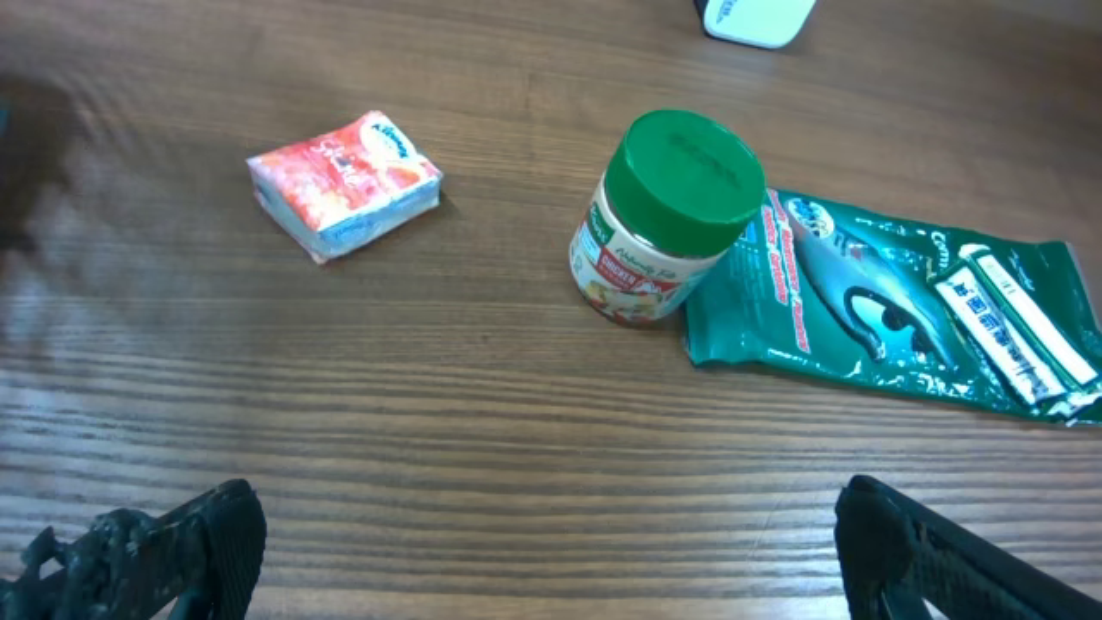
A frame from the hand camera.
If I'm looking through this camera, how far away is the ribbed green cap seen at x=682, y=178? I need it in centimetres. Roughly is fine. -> It's roughly 23 centimetres from the lens.
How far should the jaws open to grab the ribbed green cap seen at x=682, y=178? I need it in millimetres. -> 60 millimetres or so.
